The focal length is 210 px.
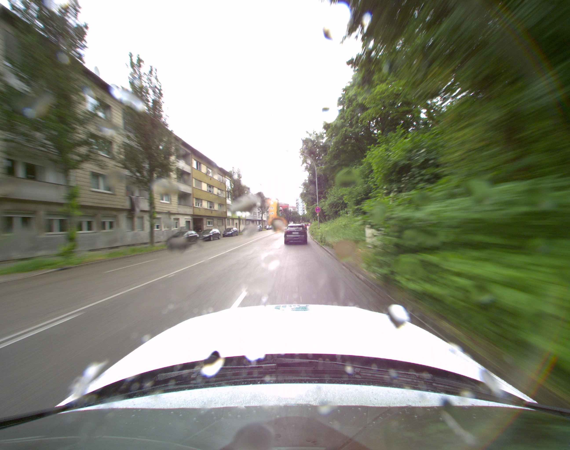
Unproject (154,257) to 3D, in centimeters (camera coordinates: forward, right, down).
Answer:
(1177, -745, 186)

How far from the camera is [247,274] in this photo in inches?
271

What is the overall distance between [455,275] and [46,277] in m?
12.2

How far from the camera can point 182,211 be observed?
28239mm

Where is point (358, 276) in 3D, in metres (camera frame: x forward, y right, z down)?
(6.17, 2.02, 1.50)

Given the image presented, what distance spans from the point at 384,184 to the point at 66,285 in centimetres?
1397

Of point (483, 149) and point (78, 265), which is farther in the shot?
point (78, 265)

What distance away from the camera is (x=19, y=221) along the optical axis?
39.1ft

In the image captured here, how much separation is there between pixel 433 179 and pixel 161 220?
25.7 metres

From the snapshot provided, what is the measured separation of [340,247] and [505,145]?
833 centimetres

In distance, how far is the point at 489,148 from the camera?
430 cm

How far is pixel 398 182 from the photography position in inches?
473

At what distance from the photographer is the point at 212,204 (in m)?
38.5

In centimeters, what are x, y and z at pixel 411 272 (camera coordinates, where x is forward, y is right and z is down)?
(366, 211, 82)

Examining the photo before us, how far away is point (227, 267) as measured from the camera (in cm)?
794

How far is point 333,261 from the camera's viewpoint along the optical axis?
8.86 m

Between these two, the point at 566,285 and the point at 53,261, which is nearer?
the point at 566,285

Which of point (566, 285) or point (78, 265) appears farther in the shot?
point (78, 265)

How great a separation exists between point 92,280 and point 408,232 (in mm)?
9219

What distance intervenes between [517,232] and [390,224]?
1.84m

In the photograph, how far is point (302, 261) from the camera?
8994mm

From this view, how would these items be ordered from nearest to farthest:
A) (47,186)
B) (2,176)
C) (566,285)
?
(566,285) < (2,176) < (47,186)

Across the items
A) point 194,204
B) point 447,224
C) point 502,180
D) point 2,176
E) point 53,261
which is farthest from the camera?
point 194,204
